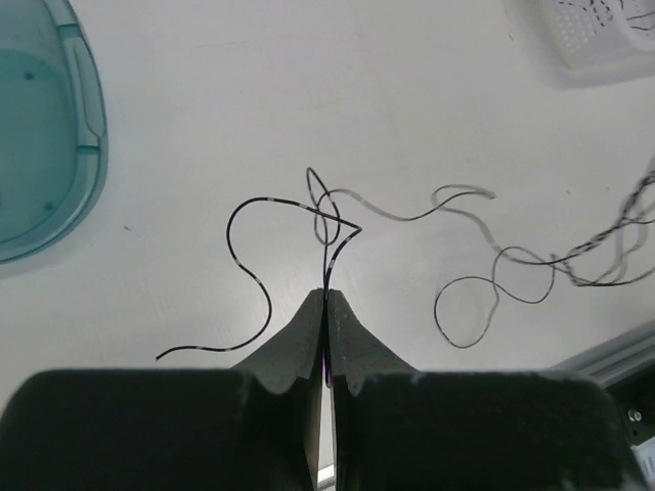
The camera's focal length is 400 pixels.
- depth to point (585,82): 56 centimeters.
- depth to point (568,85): 55 centimeters.
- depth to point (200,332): 37 centimeters.
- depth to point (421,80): 49 centimeters.
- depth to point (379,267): 43 centimeters.
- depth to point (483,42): 52 centimeters.
